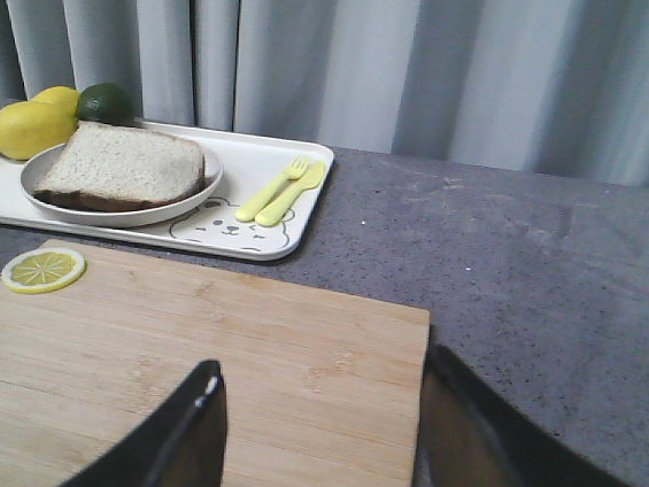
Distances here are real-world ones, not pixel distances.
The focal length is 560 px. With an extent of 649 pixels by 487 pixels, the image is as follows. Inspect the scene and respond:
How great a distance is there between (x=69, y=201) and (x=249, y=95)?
31.5cm

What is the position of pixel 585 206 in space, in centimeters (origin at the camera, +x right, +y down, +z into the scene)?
(29.3, -4.2, 64.5)

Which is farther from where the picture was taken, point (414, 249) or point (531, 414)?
point (414, 249)

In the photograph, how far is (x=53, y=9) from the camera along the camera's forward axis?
2.574 feet

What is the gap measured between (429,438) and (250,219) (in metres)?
0.462

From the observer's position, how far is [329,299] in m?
0.437

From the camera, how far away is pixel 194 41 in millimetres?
738

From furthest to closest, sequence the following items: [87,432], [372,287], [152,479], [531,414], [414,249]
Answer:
1. [414,249]
2. [372,287]
3. [531,414]
4. [87,432]
5. [152,479]

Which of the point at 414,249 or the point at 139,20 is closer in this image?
the point at 414,249

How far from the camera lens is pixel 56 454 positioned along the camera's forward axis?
0.307 meters

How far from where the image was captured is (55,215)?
1.650ft

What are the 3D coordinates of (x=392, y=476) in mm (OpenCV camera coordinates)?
(37, 126, 308)

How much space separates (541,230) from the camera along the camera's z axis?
0.589m

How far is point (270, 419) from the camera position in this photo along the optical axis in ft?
1.099

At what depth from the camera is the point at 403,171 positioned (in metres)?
0.692

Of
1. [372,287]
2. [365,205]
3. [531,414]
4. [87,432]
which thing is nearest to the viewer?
[87,432]

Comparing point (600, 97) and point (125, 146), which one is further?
point (600, 97)

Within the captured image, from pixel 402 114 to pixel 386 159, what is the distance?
0.064 m

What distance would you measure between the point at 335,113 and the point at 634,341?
0.479 m

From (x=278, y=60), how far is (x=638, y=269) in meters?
0.482

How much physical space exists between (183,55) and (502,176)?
0.436m

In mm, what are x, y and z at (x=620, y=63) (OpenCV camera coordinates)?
(347, -211, 673)

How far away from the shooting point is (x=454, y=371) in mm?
101
